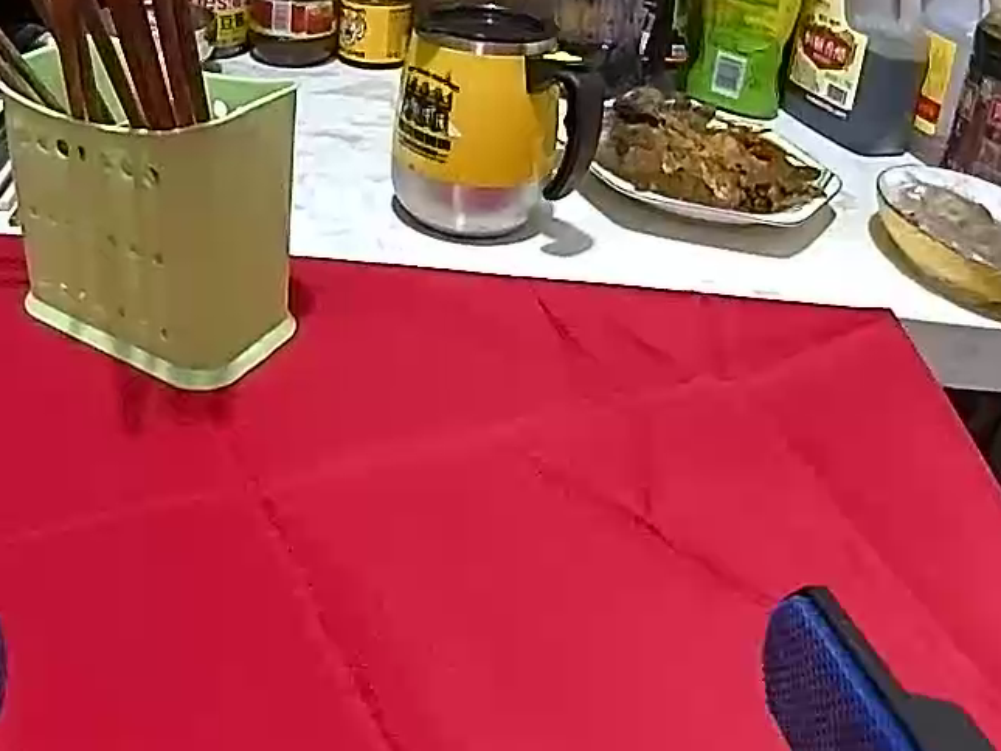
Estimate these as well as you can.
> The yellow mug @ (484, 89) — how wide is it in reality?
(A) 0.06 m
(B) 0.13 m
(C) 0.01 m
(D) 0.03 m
(B) 0.13 m
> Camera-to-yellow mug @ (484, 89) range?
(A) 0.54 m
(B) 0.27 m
(A) 0.54 m
